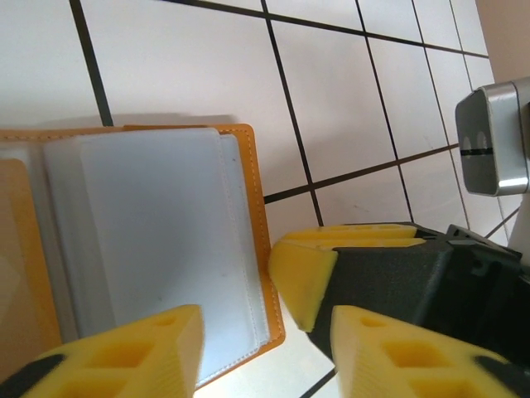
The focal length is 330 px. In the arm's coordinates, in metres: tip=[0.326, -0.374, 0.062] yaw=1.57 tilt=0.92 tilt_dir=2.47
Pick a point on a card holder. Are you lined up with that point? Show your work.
Card holder: pixel (238, 177)
Where the gripper would land if lowered vertically: (201, 308)
Gap right in the picture ≈ 0.016 m
Gap up in the picture ≈ 0.054 m
Picture right, in the arm's axes = (cos(yaw), sin(yaw)) = (cos(1.57), sin(1.57)) = (0.001, 1.000)
Picture up, in the arm's axes = (-sin(yaw), cos(yaw)) = (-1.000, 0.001)
Move = gap right * picture right + gap up * picture up = 0.016 * (0.001, 1.000) + 0.054 * (-1.000, 0.001) = (-0.054, 0.016) m
New position = tip + move = (0.326, -0.374) + (-0.054, 0.016) = (0.272, -0.358) m
Distance to move = sqrt((-0.054)^2 + 0.016^2) = 0.056 m
Lined up (within 0.02 m)? 0.056 >= 0.02, so no
